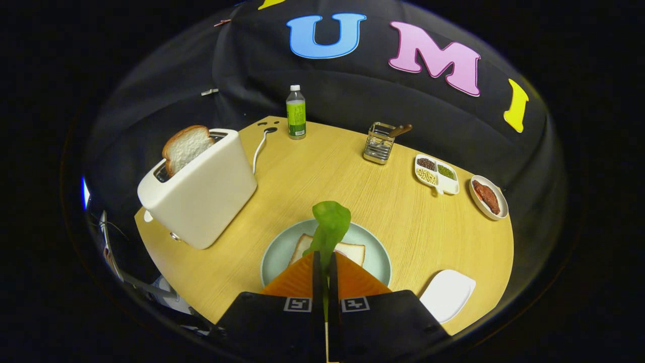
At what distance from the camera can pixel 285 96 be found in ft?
2.155

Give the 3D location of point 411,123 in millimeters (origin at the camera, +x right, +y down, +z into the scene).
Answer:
(335, -294, 544)

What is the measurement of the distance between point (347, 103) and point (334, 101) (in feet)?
0.197

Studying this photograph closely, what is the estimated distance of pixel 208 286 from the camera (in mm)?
178

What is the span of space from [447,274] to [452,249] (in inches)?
2.90

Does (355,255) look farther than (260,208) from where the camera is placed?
No

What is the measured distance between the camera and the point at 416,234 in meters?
0.296

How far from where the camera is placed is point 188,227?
184 millimetres

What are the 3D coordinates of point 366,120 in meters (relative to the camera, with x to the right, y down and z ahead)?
(0.161, -0.322, 0.618)

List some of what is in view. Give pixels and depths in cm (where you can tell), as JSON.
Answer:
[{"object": "leafy greens", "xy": [330, 227]}, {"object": "green label", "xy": [296, 111], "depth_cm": 47.2}, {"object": "white toaster", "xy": [202, 189], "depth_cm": 19.8}, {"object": "white tray", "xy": [449, 293]}, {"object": "oval dish", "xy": [487, 197]}, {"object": "pale round plate", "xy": [274, 252], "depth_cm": 23.2}]

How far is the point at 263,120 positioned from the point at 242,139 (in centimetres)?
25.1

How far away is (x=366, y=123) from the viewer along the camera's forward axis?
2.060 ft

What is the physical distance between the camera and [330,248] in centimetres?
14.3

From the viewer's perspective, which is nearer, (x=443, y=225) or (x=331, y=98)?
(x=443, y=225)

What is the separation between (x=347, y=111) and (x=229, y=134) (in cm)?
52.8

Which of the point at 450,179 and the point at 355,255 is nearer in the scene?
the point at 355,255

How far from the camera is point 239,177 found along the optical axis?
276 millimetres

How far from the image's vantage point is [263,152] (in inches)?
19.63
